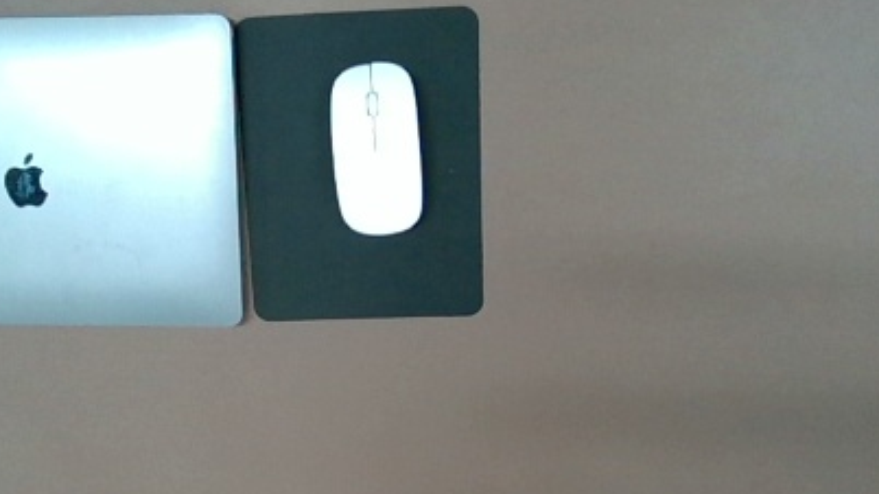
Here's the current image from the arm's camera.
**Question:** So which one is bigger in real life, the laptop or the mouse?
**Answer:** laptop

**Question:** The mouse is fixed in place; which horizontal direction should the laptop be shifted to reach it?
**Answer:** right

